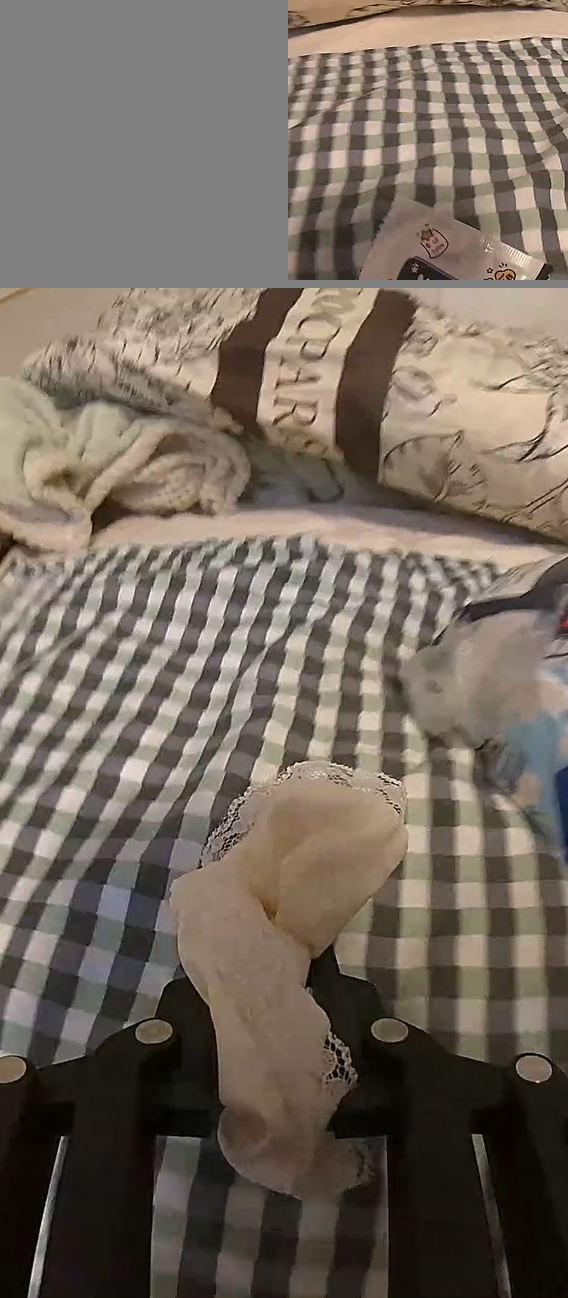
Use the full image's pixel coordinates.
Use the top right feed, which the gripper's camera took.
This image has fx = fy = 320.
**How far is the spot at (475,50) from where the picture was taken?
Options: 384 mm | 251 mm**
251 mm

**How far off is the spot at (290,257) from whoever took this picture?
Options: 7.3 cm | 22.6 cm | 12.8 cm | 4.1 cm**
12.8 cm

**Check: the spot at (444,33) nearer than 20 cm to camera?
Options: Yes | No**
No

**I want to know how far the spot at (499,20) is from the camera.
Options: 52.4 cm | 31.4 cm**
31.4 cm

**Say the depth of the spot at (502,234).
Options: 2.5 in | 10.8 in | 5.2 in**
5.2 in

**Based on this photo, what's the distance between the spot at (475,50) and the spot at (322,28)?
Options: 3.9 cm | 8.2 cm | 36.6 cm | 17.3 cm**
17.3 cm

